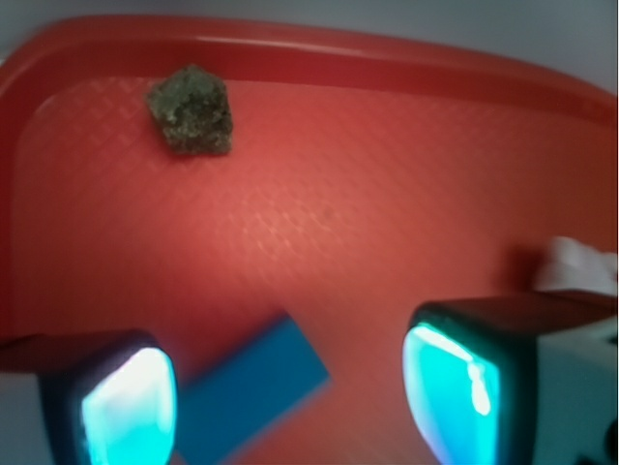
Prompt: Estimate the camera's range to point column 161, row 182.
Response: 12.7 cm

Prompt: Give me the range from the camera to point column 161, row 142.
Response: 12.8 cm

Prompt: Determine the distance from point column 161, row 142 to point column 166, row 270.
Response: 5.2 cm

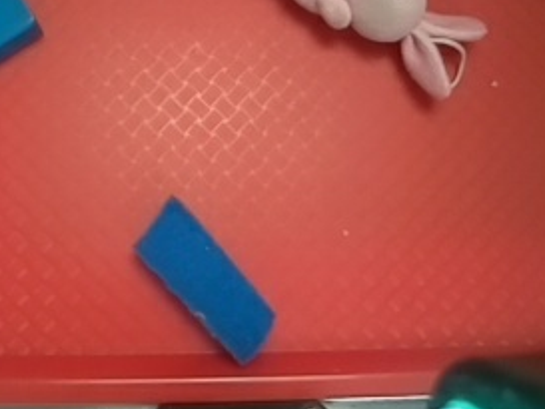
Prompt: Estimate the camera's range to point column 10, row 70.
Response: 28.6 cm

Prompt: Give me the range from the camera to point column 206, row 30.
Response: 30.1 cm

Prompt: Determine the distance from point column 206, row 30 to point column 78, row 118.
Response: 7.1 cm

